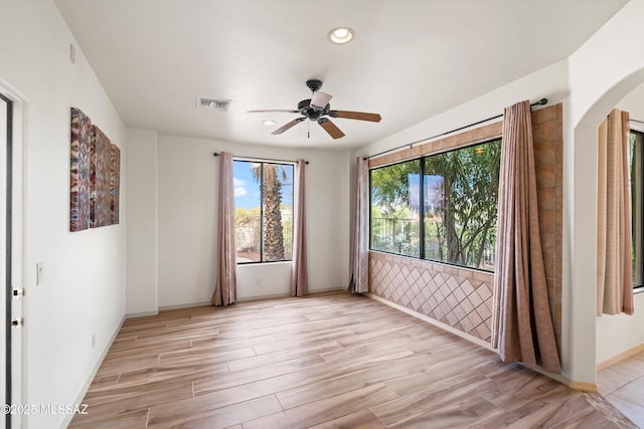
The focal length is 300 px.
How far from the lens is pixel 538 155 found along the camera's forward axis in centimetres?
263

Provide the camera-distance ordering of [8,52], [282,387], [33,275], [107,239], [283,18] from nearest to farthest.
[8,52] → [33,275] → [283,18] → [282,387] → [107,239]

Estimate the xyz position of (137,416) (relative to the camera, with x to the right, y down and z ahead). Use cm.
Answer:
(-130, 142, 209)

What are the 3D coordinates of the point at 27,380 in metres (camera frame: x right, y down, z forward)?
(-1.44, 0.81, 1.46)

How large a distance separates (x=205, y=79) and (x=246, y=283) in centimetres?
333

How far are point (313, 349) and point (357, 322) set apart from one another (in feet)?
3.20

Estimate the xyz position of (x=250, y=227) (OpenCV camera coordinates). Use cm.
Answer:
(-125, 23, 516)

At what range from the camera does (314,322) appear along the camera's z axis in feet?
13.0

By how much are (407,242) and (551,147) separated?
223cm

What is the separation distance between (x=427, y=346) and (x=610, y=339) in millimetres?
1660

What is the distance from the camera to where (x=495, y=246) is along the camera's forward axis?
3031mm

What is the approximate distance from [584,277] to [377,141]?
332cm

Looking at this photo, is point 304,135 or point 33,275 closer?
point 33,275

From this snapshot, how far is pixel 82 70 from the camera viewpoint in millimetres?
2242

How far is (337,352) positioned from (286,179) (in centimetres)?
325

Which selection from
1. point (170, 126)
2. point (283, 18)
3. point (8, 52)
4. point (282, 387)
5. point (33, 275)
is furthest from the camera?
point (170, 126)

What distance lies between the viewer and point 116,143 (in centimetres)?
351

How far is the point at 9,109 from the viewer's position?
1.39m

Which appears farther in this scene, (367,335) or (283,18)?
(367,335)

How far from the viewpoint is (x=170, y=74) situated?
2.57 meters

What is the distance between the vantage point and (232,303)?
4750 mm

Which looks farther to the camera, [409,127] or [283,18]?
[409,127]

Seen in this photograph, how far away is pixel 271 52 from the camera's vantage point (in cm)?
223
